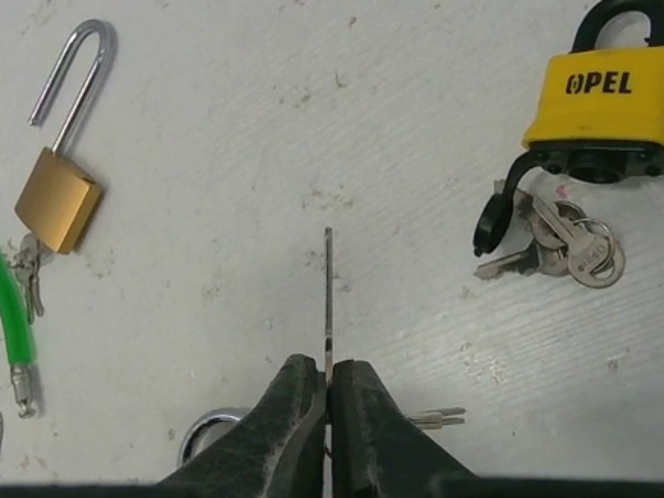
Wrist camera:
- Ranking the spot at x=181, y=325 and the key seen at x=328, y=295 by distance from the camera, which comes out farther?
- The spot at x=181, y=325.
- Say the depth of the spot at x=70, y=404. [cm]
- 37.6 cm.
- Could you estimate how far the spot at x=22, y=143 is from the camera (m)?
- 0.441 m.
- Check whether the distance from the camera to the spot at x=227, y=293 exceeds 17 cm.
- Yep.
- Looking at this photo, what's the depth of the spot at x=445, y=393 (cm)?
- 25.8 cm.
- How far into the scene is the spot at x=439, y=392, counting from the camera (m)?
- 0.260 m.
